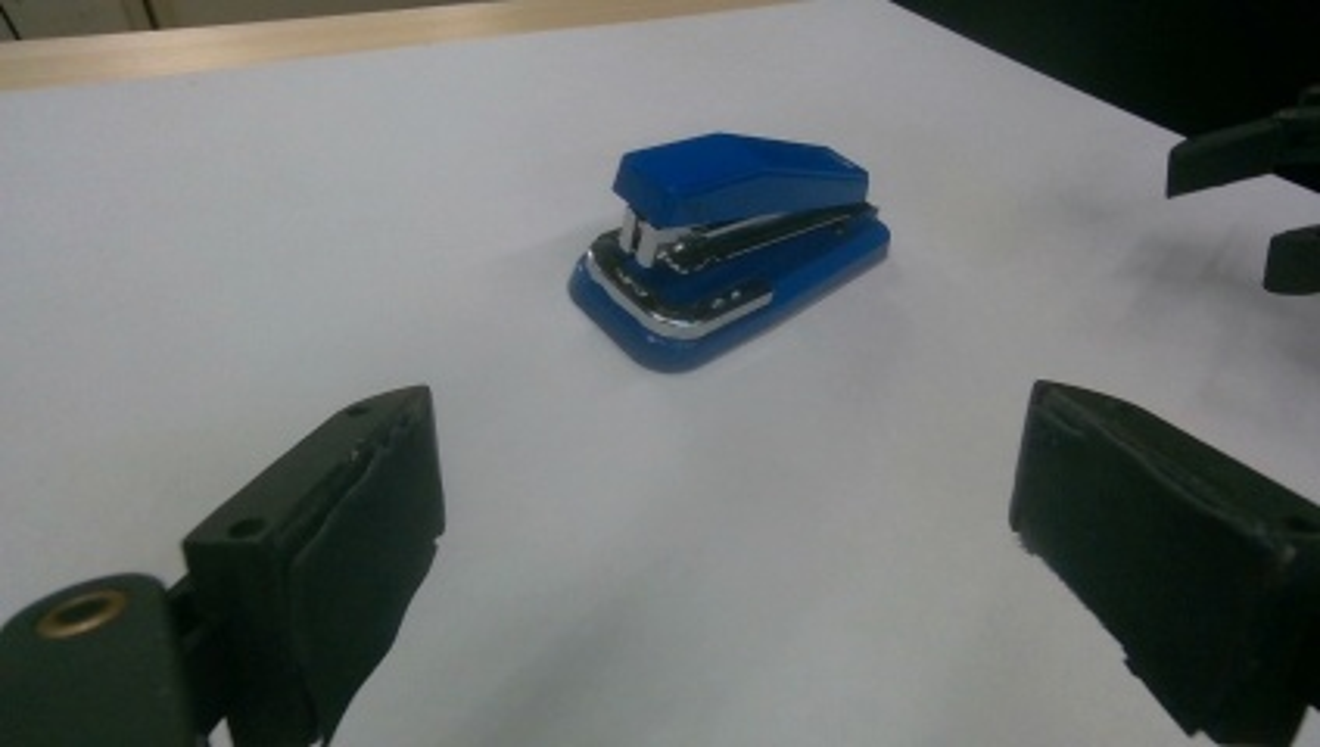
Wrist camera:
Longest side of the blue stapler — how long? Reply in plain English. The length of the blue stapler is about 108 mm.
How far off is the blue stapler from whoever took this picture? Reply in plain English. The depth of the blue stapler is 208 mm.
